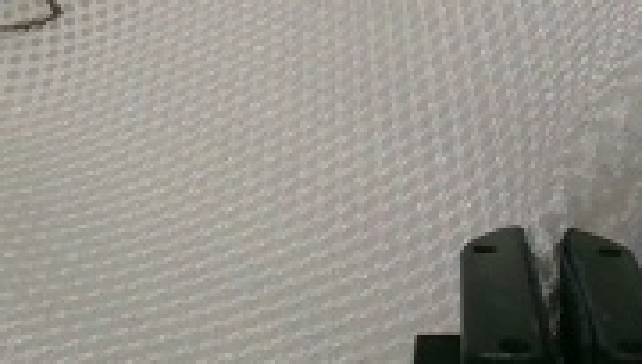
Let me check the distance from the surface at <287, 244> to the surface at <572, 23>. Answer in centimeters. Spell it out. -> seven centimetres
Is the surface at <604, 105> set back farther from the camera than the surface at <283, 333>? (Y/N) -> N
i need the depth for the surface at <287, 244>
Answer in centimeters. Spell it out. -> sixteen centimetres
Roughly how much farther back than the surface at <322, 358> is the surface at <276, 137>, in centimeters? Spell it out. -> five centimetres
